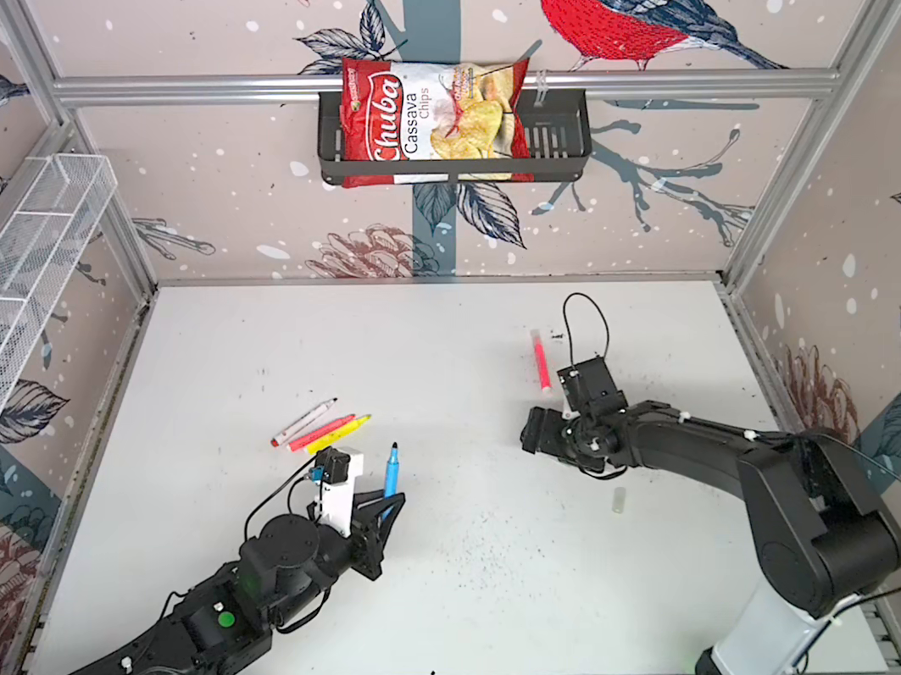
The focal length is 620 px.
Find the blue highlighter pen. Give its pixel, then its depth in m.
(392, 484), 0.747 m
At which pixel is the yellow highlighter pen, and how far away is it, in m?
(340, 434), 1.000 m
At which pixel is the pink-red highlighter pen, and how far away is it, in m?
(540, 352), 1.126 m
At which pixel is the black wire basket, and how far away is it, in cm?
(560, 124), 96.3 cm
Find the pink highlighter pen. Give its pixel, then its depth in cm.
(295, 446), 99.6 cm
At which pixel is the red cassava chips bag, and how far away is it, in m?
(393, 108), 0.886 m
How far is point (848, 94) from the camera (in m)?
0.944
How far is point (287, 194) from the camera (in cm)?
112.7
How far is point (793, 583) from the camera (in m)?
0.493
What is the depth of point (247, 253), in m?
1.228
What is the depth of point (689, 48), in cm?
93.1
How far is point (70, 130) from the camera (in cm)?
97.6
